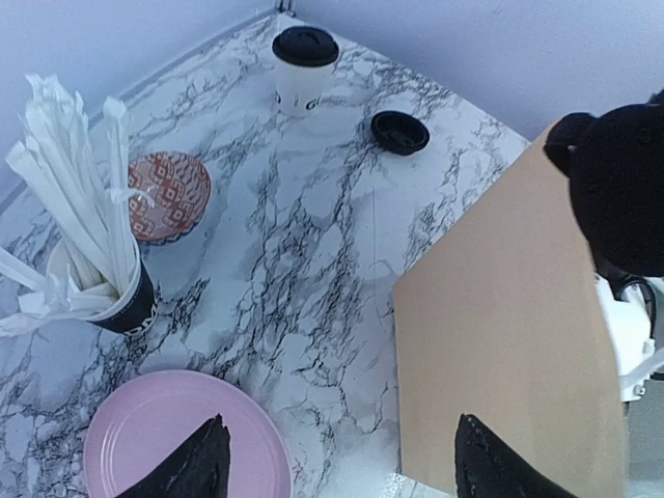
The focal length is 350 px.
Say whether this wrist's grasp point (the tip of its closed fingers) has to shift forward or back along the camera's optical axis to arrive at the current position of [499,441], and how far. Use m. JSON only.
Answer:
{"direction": "back", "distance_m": 0.020}

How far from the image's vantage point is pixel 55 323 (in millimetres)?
296

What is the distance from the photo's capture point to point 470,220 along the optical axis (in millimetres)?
232

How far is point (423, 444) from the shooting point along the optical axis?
0.888 feet

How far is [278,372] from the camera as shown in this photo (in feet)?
1.085

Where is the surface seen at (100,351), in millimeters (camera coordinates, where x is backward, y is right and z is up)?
(-298, -248, -99)

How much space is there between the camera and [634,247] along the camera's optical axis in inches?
3.41

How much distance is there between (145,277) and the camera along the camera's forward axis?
0.276 metres

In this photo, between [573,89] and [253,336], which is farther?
[573,89]

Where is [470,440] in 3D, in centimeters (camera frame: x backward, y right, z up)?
(-8.0, 3.5, -4.9)

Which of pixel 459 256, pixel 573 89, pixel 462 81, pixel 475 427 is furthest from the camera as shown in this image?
pixel 462 81

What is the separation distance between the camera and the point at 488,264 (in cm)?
21.1

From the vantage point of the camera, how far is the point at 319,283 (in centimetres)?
38.2

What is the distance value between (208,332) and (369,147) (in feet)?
1.095

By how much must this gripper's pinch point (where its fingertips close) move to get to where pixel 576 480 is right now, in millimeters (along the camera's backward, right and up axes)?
(-22, 111, -53)

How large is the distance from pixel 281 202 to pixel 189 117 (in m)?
0.207

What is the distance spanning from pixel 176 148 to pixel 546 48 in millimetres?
665

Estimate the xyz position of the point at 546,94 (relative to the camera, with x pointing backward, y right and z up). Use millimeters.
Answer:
(-573, 420, 326)

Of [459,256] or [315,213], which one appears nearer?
[459,256]

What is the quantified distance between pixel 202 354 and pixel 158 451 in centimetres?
11.0

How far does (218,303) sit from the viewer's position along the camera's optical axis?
34.9cm

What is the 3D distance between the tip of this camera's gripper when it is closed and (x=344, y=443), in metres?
0.255

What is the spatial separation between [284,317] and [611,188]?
31.7cm

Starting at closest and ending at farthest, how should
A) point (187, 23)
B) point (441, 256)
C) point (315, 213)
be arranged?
point (441, 256) < point (315, 213) < point (187, 23)

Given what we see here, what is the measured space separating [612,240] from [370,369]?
0.954 ft

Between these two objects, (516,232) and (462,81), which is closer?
(516,232)

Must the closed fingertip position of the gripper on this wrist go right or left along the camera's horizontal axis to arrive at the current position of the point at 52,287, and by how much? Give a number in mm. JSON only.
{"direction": "left", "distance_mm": 133}
